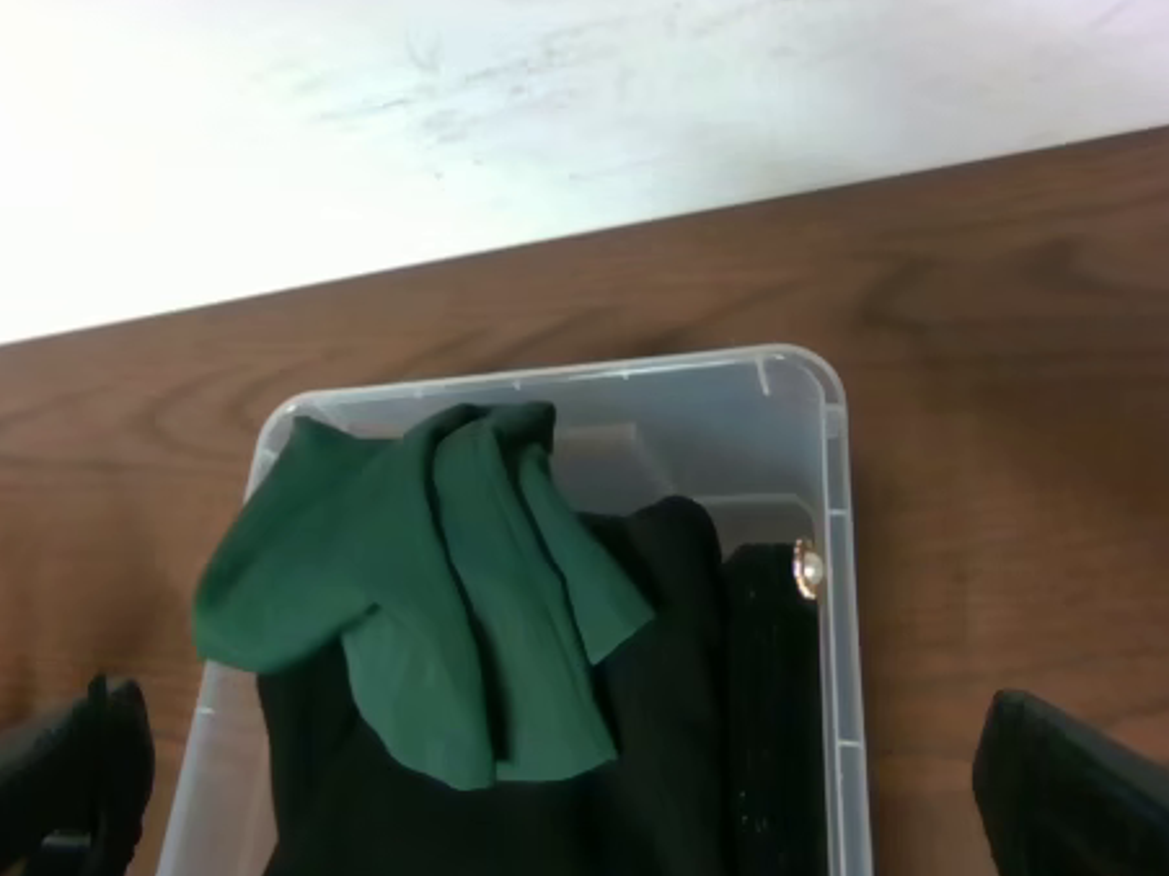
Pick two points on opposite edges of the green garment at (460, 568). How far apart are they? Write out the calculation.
Physical span ≈ 14.9 cm
Edge pixels: (374, 727), (550, 405)
Span in the image = √((550 - 374)² + (727 - 405)²) = 367 px
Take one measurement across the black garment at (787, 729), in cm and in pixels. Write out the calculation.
Physical span ≈ 3.3 cm
Edge pixels: (728, 731), (821, 728)
Span in the image = √((821 - 728)² + (731 - 728)²) = 93 px
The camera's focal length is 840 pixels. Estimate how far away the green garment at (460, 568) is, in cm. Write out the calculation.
Depth = focal length · physical span / span in the image = 840 · 14.9 / 367 = 34.1 cm
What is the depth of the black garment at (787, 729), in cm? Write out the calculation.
Depth = focal length · physical span / span in the image = 840 · 3.3 / 93 = 29.8 cm
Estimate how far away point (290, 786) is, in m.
0.348
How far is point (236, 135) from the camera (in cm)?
50.6
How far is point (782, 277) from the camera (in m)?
0.508
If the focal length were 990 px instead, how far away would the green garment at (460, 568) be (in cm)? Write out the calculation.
Depth = focal length · physical span / span in the image = 990 · 14.9 / 367 = 40.2 cm
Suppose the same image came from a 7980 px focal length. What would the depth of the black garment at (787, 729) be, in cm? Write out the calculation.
Depth = focal length · physical span / span in the image = 7980 · 3.3 / 93 = 283.2 cm
